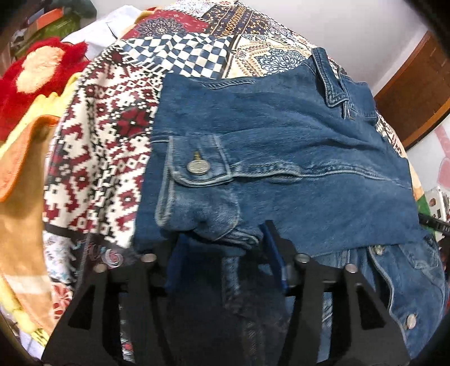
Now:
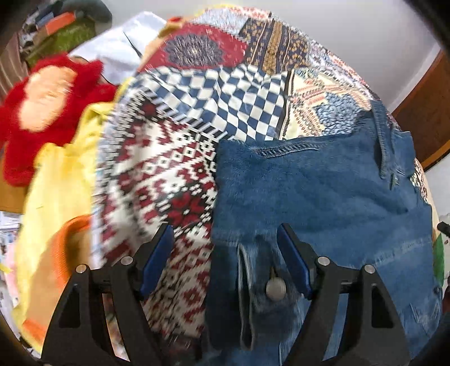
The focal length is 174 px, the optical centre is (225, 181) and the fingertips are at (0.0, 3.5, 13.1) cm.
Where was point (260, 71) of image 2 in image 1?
[210, 37]
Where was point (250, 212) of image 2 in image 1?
[184, 120]
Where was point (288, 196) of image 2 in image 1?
[221, 110]
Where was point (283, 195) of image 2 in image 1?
[217, 110]
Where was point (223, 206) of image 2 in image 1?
[160, 113]
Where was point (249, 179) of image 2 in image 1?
[186, 98]
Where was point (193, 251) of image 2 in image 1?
[134, 156]
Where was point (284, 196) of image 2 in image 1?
[218, 110]
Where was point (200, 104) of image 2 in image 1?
[154, 54]
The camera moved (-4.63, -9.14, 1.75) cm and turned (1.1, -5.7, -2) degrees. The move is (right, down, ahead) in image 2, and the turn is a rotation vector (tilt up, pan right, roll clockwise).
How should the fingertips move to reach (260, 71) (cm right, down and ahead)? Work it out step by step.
Same point in image 1: (210, 37)
Lens distortion: too large to triangulate
Depth by eye ≈ 21.9 cm
Right of the camera ≈ 5.1 cm
Down from the camera ≈ -16.4 cm
From the fingertips = (right, down, depth) − fingertips = (5.1, -16.4, 21.9) − (0.0, 3.5, 13.1) = (5.1, -19.9, 8.8) cm
Is that point where the fingertips would close? no
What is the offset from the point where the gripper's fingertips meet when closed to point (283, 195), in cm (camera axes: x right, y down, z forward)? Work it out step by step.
Same point in image 1: (217, 110)
Lens distortion: too large to triangulate
Depth by eye ≈ 16.6 cm
Right of the camera ≈ 5.8 cm
Down from the camera ≈ 1.4 cm
From the fingertips = (right, down, depth) − fingertips = (5.8, 1.4, 16.6) − (0.0, 3.5, 13.1) = (5.8, -2.1, 3.5) cm
Is that point where the fingertips would close? no
